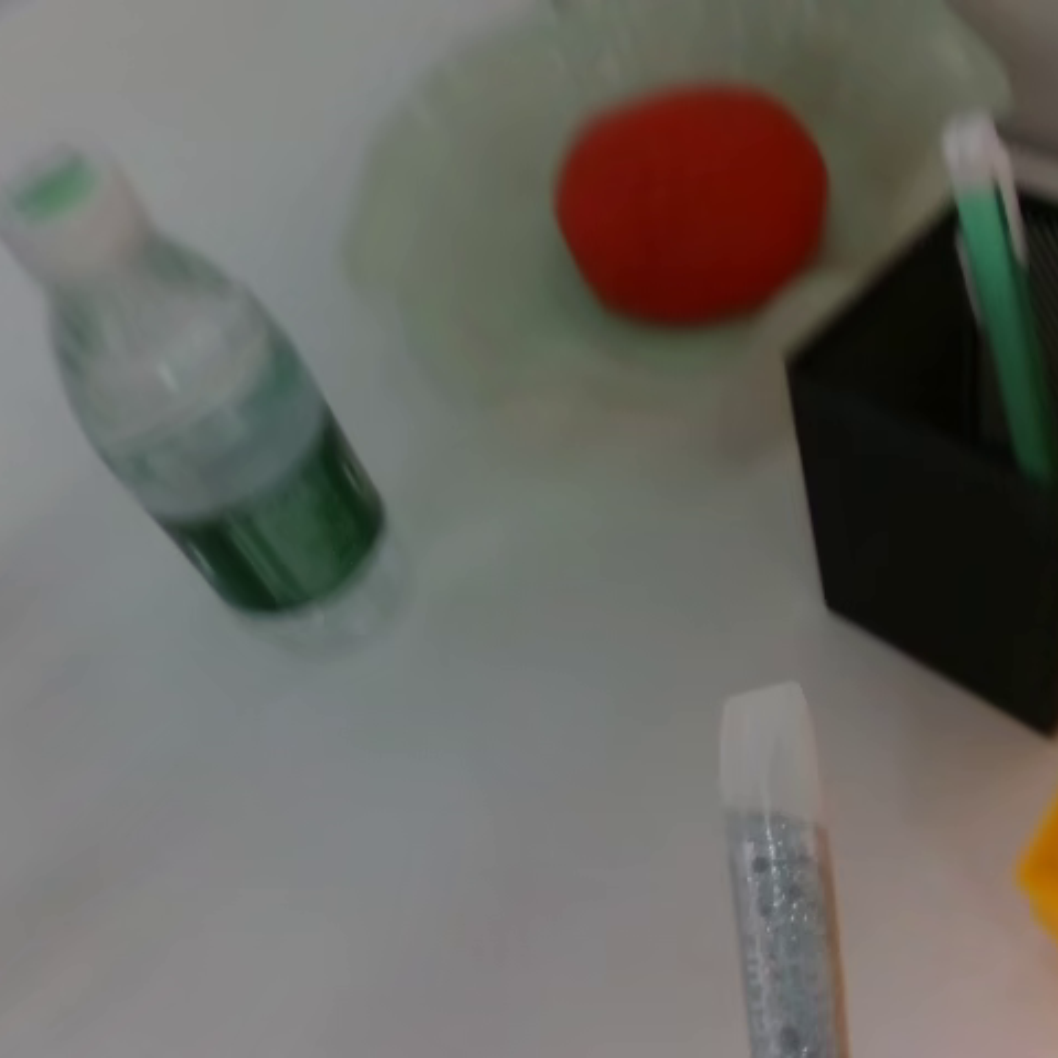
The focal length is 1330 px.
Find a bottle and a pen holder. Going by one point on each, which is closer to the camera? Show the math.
Bottle: at (188, 386), depth ≈ 32.7 cm
Pen holder: at (1010, 583), depth ≈ 29.6 cm
Compare the depths: 29.6 < 32.7
Answer: pen holder
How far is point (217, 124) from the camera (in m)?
0.68
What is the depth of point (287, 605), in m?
0.39
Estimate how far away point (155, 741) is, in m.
0.43
